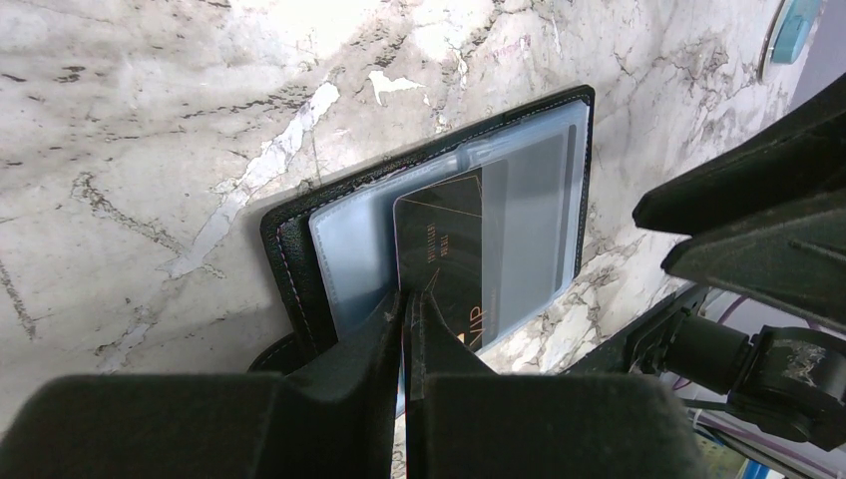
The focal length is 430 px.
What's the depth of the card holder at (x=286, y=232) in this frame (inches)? roughly 4.5 inches
